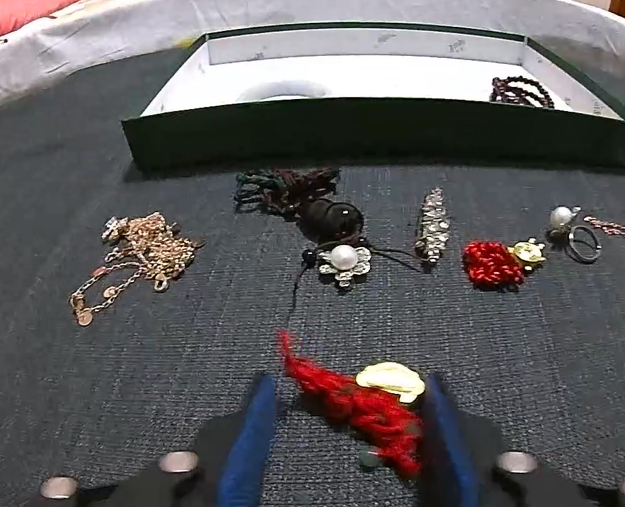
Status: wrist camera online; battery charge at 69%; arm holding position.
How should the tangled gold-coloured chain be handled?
It should be lifted gently and untangled slowly so that its fine links are not strained.
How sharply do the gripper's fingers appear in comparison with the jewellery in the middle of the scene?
The gripper's fingers appear noticeably blurrier than the jewellery.
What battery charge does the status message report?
69%
Where along the depth axis is the dark cloth @ <620, 386>, counting from the camera?
Roughly 114 mm.
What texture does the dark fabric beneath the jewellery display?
A visible woven texture
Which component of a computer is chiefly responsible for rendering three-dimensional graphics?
The graphics processing unit (GPU)
The spot at pixel <485, 219> further away than the spot at pixel <347, 378>? (yes/no)
Yes.
What distance is the green tray @ <384, 133> from the camera at?
Roughly 217 mm.
